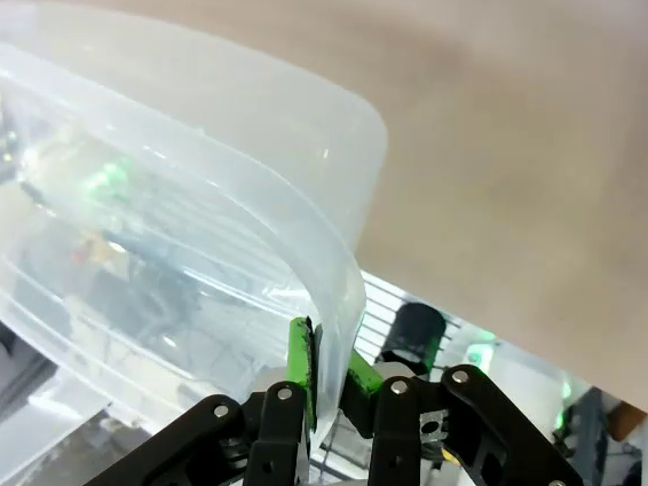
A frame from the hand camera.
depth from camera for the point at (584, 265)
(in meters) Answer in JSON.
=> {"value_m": 0.304}
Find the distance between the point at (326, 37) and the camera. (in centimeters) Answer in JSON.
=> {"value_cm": 30.3}
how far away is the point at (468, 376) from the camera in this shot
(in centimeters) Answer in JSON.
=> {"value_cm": 10.8}
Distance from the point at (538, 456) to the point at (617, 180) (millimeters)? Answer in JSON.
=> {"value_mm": 269}
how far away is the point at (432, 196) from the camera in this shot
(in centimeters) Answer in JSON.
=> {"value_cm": 33.7}
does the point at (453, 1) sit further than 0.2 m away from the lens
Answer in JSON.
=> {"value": true}
